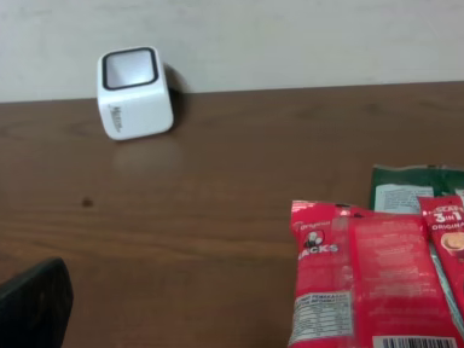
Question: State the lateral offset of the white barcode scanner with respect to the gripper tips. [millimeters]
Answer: That's 158 mm left.

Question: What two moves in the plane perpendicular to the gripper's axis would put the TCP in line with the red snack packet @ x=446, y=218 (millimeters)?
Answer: Move 132 mm right and 92 mm down.

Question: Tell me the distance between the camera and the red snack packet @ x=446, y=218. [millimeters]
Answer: 279 mm.

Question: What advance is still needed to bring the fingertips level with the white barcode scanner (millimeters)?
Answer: Roughly 390 mm.

